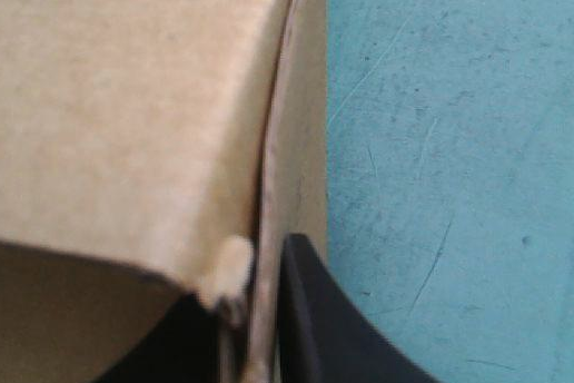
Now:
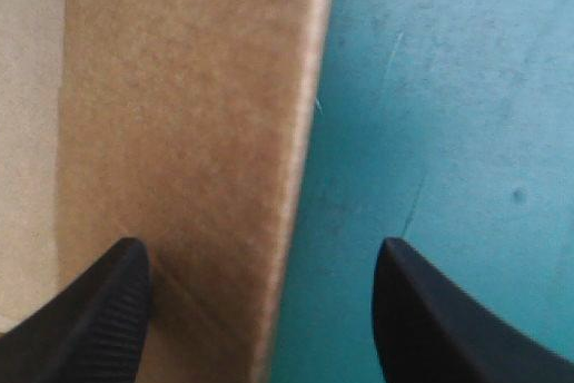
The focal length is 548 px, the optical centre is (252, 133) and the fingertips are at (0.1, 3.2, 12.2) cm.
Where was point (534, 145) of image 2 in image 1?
[536, 204]
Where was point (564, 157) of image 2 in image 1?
[560, 216]
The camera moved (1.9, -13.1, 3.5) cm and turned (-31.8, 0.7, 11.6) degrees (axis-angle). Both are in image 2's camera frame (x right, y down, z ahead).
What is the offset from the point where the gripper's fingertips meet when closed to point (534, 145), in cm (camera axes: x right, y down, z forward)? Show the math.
Same point in image 1: (536, 204)
Lens distortion: small
With the camera's turn undone = (536, 204) rotated by (31.8, -0.7, -11.6) degrees = (537, -182)
Disparity in y = -182 - 145 = -327 px
Pixels from centre = -182 - 133 = -315 px
Depth = (focal length * move down - pixels from centre * move ahead) / disparity = (548 * (-13.1) - (-315) * 3.5) / (-327) = (-7178.8 - (-1102.5)) / (-327) = -6076.3 / (-327) = 18.6 cm
Right of the camera = (x - centre x) * depth / focal length = (534 - 252) * 18.6 / 548 = 9.6 cm
Down from the camera = (y - centre y) * depth / focal length = (145 - 133) * 18.6 / 548 = 0.4 cm
Offset = (right, down, depth) - fingertips = (9.6, 0.4, 18.6) - (0.1, 3.2, 12.2) = (9.5, -2.8, 6.4) cm
Would closing now pinch that exact spot? no
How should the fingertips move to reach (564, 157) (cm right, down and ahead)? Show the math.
Same point in image 1: (560, 216)
Lens distortion: small
With the camera's turn undone = (560, 216) rotated by (31.8, -0.7, -11.6) degrees = (563, -173)
Disparity in y = -173 - 157 = -330 px
Pixels from centre = -173 - 133 = -306 px
Depth = (focal length * move down - pixels from centre * move ahead) / disparity = (548 * (-13.1) - (-306) * 3.5) / (-330) = (-7178.8 - (-1071)) / (-330) = -6107.8 / (-330) = 18.5 cm
Right of the camera = (x - centre x) * depth / focal length = (564 - 252) * 18.5 / 548 = 10.5 cm
Down from the camera = (y - centre y) * depth / focal length = (157 - 133) * 18.5 / 548 = 0.8 cm
Offset = (right, down, depth) - fingertips = (10.5, 0.8, 18.5) - (0.1, 3.2, 12.2) = (10.4, -2.4, 6.3) cm
Would closing now pinch that exact spot? no
